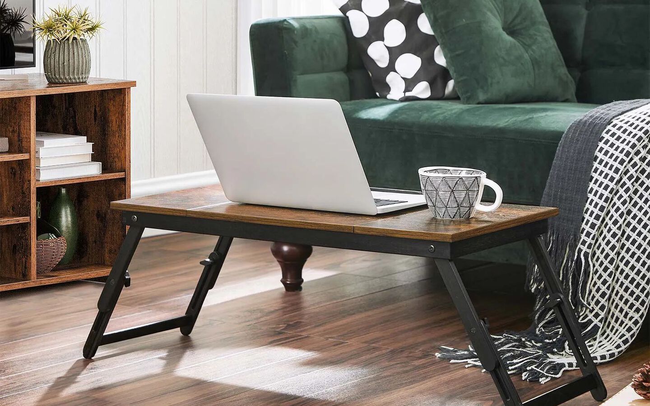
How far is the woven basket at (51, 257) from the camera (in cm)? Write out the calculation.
Edges: (48, 238), (48, 272)
True size ≈ 9.2 cm
Apparent size = 272 - 238 = 34 px
Focal length ≈ 1620 px
Distance from the camera = focal length × true size / apparent size = 1620 × 9.2 / 34 = 438.4 cm
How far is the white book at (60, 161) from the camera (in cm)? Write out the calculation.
Edges: (35, 162), (91, 158)
True size ≈ 15.1 cm
Apparent size = √((91 - 35)² + (162 - 158)²) = 56 px
Distance from the camera = focal length × true size / apparent size = 1620 × 15.1 / 56 = 436.8 cm
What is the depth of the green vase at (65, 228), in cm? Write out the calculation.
Edges: (57, 193), (72, 259)
True size ≈ 19.1 cm
Apparent size = √((72 - 57)² + (259 - 193)²) = 68 px
Distance from the camera = focal length × true size / apparent size = 1620 × 19.1 / 68 = 455.0 cm
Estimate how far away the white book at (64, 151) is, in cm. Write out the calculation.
Edges: (36, 152), (92, 148)
True size ≈ 15.4 cm
Apparent size = √((92 - 36)² + (152 - 148)²) = 56 px
Distance from the camera = focal length × true size / apparent size = 1620 × 15.4 / 56 = 445.5 cm
